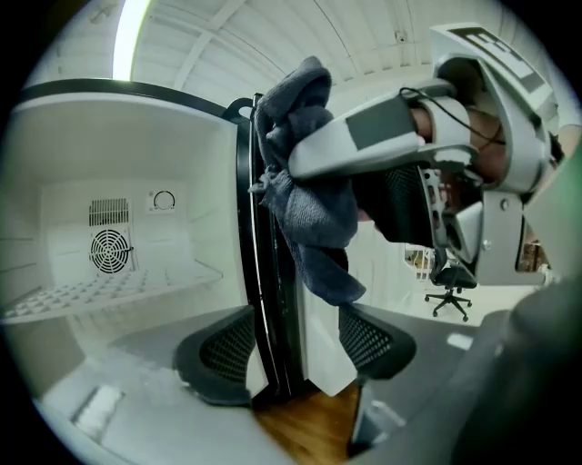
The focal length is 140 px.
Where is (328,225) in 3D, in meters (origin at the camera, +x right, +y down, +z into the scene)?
(0.025, -0.008, 0.100)

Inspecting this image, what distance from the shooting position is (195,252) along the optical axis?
0.24m

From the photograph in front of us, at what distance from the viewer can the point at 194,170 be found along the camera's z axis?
210 mm

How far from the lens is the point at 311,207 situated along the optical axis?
101 millimetres

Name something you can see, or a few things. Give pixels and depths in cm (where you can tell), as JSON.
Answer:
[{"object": "fan", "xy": [109, 250]}, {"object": "wire shelf", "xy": [100, 296]}, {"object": "cloth", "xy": [310, 209], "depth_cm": 10.1}]

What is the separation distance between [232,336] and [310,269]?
70 mm

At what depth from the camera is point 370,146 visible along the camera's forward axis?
0.06m

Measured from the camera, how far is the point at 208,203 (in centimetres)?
17.7

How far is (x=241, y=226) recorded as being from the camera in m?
0.15

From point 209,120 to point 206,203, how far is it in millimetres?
114

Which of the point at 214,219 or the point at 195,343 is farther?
the point at 214,219

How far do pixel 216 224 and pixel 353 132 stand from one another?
0.18m

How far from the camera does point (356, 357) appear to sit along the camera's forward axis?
0.06 metres

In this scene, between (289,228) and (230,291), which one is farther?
(230,291)

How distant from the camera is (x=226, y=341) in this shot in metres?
0.06

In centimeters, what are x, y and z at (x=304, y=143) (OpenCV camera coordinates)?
(0.6, -6.8, 8.9)

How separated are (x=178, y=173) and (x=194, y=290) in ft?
0.85

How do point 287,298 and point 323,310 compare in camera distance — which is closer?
point 287,298
